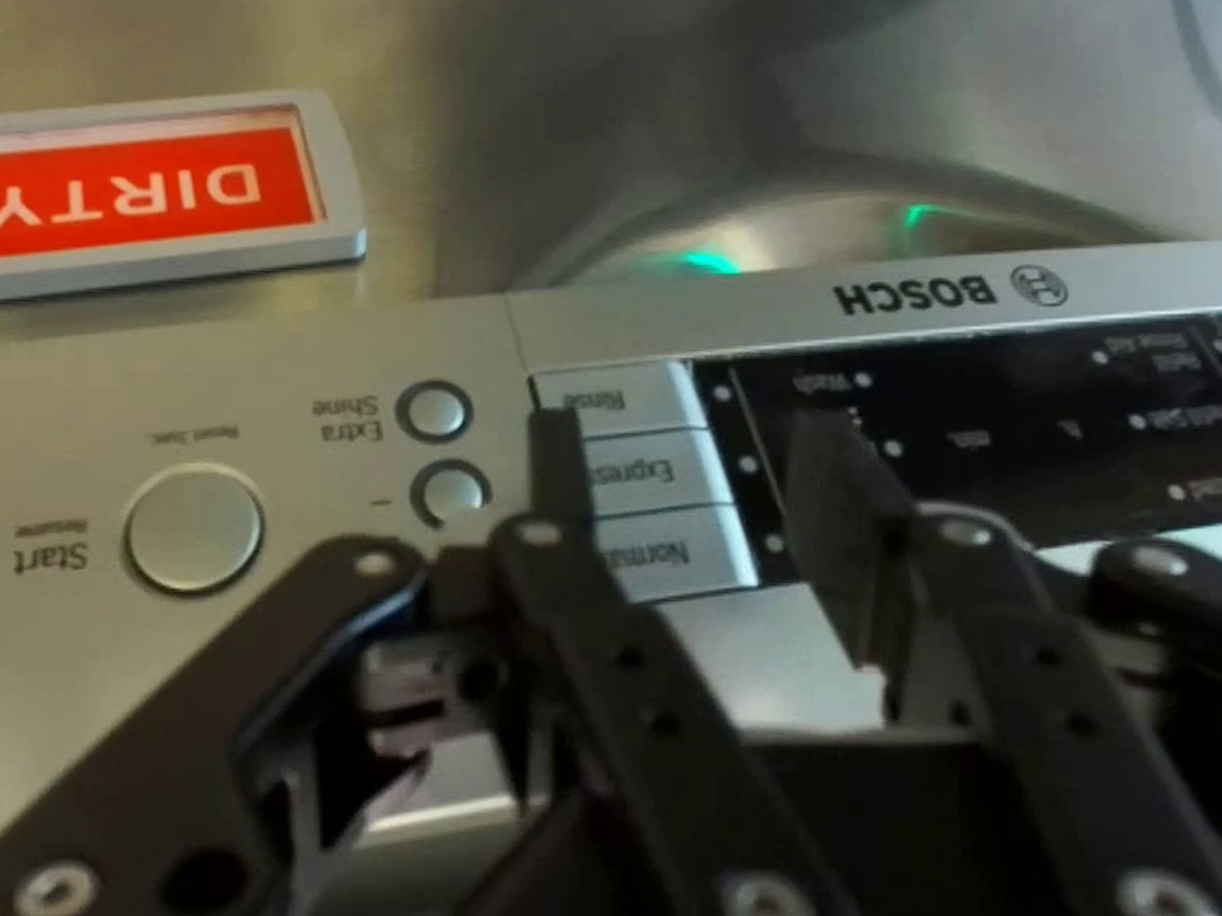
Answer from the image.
Someone behind the camera has a finger on the round Start button located at (x=194, y=527). Should I tell them to slide it right or left to reach the dark display located at (x=1103, y=429)?
Right

If the image were rotated 180 degrees, which side would the dark display located at (x=1103, y=429) be on, right or left?
Left

If this picture were rotated 90 degrees counterclockwise, which of the dark display located at (x=1103, y=429) or the sign located at (x=214, y=179) would be further left?
The sign

Which side of the photo is the round Start button located at (x=194, y=527) not on, left or right?
Right

